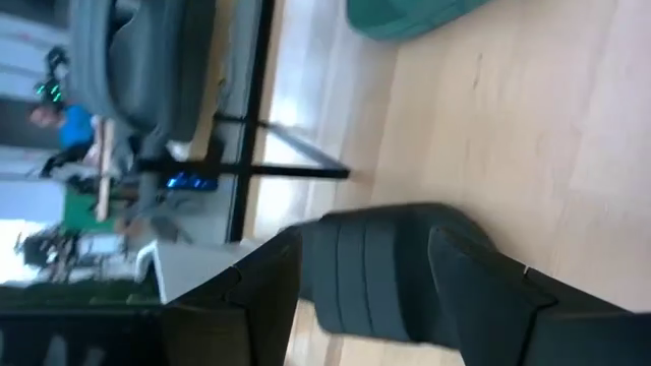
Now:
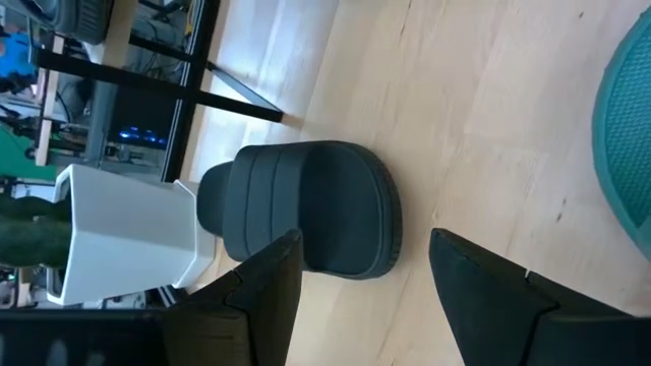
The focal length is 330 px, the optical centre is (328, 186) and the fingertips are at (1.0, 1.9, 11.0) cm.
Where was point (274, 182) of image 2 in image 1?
[364, 252]
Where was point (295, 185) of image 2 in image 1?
[389, 255]
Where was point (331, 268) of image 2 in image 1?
[437, 340]
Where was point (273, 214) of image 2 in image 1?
[367, 285]
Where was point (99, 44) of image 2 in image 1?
[188, 143]
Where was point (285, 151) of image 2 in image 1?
[371, 221]
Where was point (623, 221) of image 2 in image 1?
out of view
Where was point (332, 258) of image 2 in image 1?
[434, 328]
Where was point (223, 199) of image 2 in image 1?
[310, 270]
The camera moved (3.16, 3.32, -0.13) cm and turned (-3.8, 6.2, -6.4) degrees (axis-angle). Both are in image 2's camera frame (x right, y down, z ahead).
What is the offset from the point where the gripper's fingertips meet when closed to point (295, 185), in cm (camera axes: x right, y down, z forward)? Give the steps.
In image 1: (389, 255)
Lens distortion: small
With the camera's turn undone = (389, 255) rotated by (3.8, -6.2, 6.4) degrees = (346, 236)
Shift in x = 346 - 295 = 51 px
Pixels from centre = 346 - 328 = 18 px
Depth = (focal length * move right - pixels from centre * move ahead) / shift = (330 * 3.16 - 18 * (-0.13)) / 51 = (1042.8 - (-2.34)) / 51 = 1045.14 / 51 = 20.5 cm
Right of the camera = (x - centre x) * depth / focal length = (295 - 328) * 20.5 / 330 = -2.0 cm
Down from the camera = (y - centre y) * depth / focal length = (185 - 186) * 20.5 / 330 = -0.1 cm
From the fingertips = (right, down, depth) - fingertips = (-2.0, -0.1, 20.5) - (1.0, 1.9, 11.0) = (-3.0, -2.0, 9.5) cm
Between the fingers? no
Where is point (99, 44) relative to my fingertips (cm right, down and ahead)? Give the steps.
In image 1: (188, 143)
Lens distortion: small
With the camera's turn undone = (188, 143) rotated by (3.8, -6.2, 6.4) degrees = (149, 99)
Shift in y = 99 - 44 = 55 px
Pixels from centre = 99 - 186 = -87 px
Depth = (focal length * move down - pixels from centre * move ahead) / shift = (330 * 3.32 - (-87) * (-0.13)) / 55 = (1095.6 - 11.31) / 55 = 1084.29 / 55 = 19.7 cm
Right of the camera: about -13.8 cm
Down from the camera: about -8.7 cm
From the fingertips = (right, down, depth) - fingertips = (-13.8, -8.7, 19.7) - (1.0, 1.9, 11.0) = (-14.8, -10.6, 8.7) cm
Between the fingers? no
